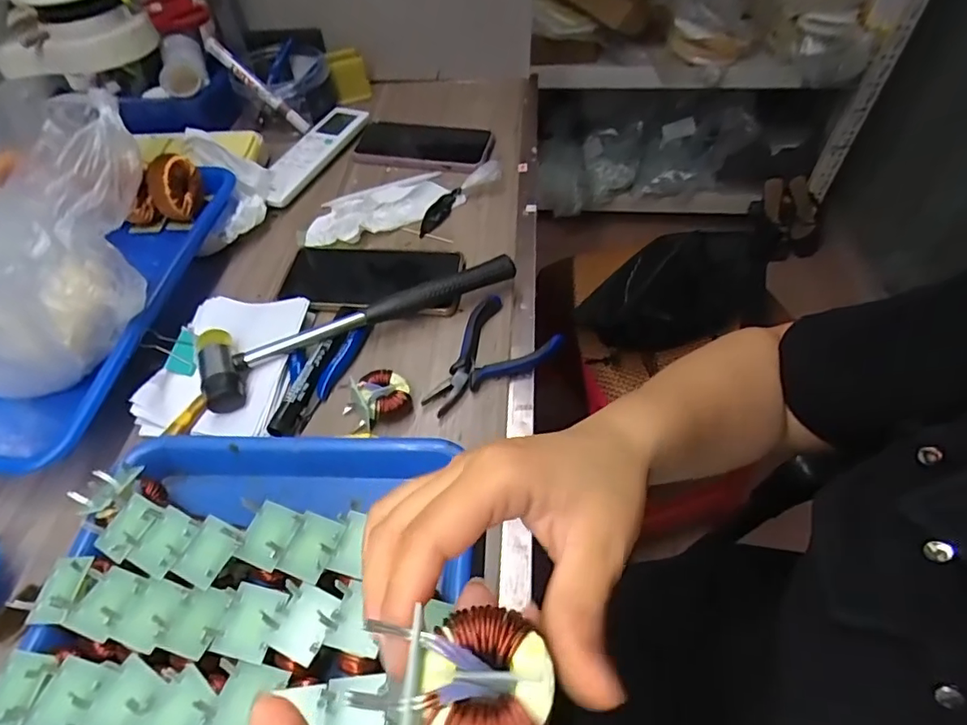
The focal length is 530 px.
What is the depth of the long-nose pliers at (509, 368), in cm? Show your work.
Edge pixels: (494, 295), (425, 406)
Actual size parallel to the image plane ≈ 10.6 cm
Size in pixels = √((494 - 425)² + (406 - 295)²) = 131 px
Distance from the camera = focal length × actual size / size in pixels = 530 × 10.6 / 131 = 42.9 cm
